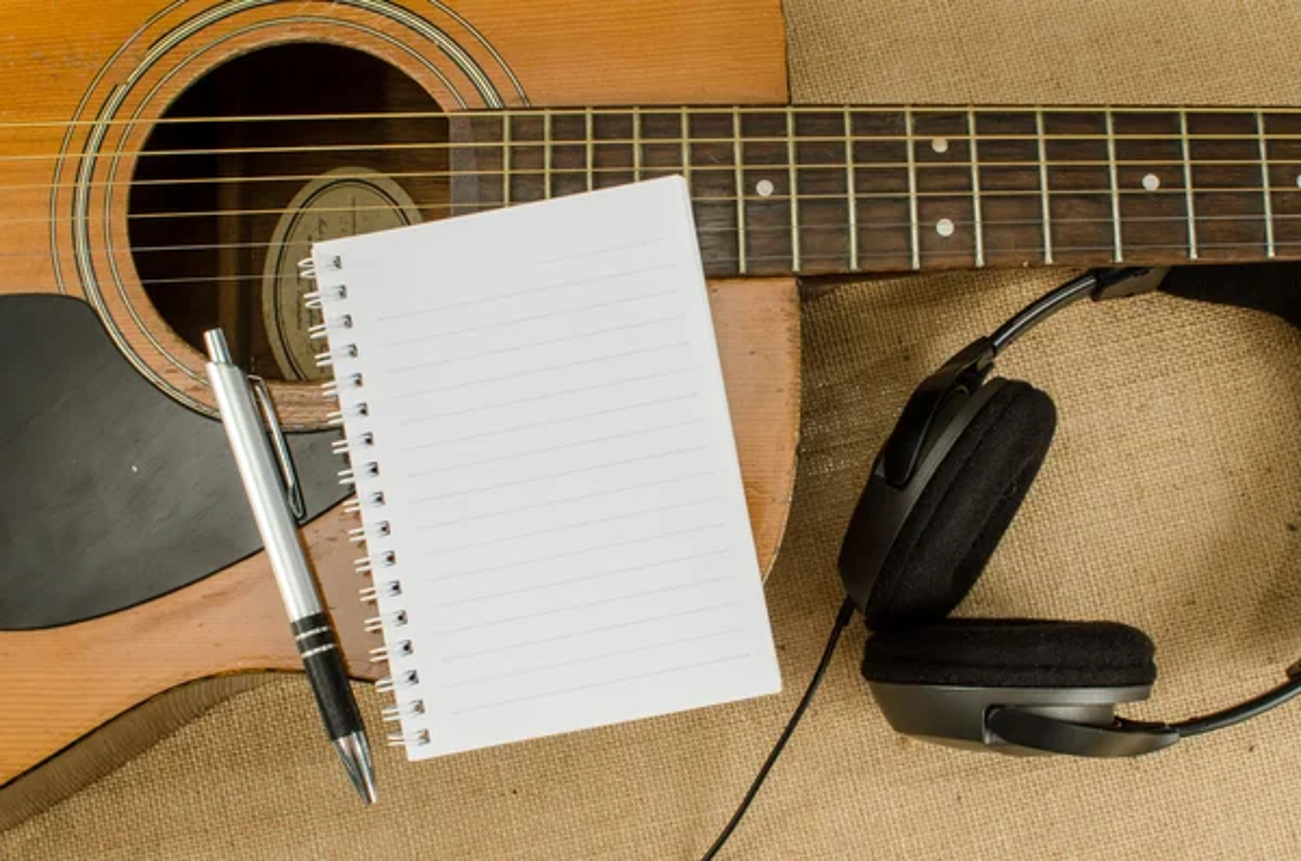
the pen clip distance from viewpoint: 43 centimetres
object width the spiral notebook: 11 centimetres
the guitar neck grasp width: 5 centimetres
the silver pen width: 1 centimetre
